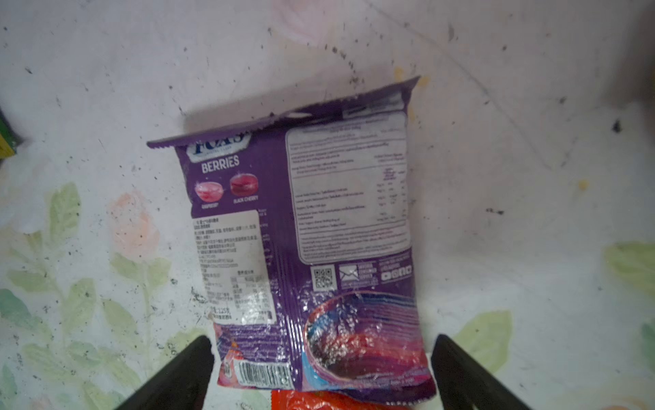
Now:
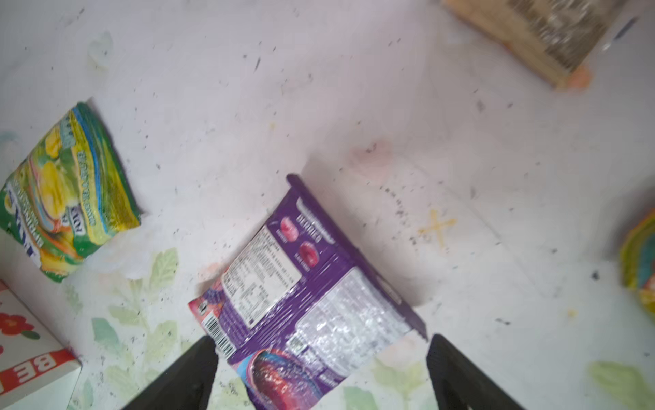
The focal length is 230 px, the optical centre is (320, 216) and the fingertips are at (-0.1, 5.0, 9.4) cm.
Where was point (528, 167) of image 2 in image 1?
out of view
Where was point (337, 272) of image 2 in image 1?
[280, 160]
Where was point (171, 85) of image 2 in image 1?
out of view
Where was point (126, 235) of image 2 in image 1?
[8, 174]
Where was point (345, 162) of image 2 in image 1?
[274, 17]
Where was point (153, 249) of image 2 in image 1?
[46, 189]
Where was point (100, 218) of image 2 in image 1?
out of view
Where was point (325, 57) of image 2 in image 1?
out of view
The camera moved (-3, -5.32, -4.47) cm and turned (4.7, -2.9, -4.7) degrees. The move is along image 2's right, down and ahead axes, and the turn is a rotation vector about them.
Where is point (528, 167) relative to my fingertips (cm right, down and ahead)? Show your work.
In image 1: out of view, so can't triangulate
Depth ~ 15.0 cm
Right of the camera ~ 13.6 cm
Down from the camera ~ -3.0 cm
From the fingertips = (right, down, depth) - fingertips = (13.6, -3.0, 15.0) - (-0.1, 5.0, 9.4) = (13.7, -8.0, 5.6) cm
Is that point where the fingertips would close? no
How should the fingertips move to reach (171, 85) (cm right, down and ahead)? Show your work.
In image 1: out of view, so can't triangulate
Depth ~ 21.6 cm
Right of the camera ~ -14.1 cm
Down from the camera ~ -11.6 cm
From the fingertips = (right, down, depth) - fingertips = (-14.1, -11.6, 21.6) - (-0.1, 5.0, 9.4) = (-14.0, -16.6, 12.2) cm
Is that point where the fingertips would close? no
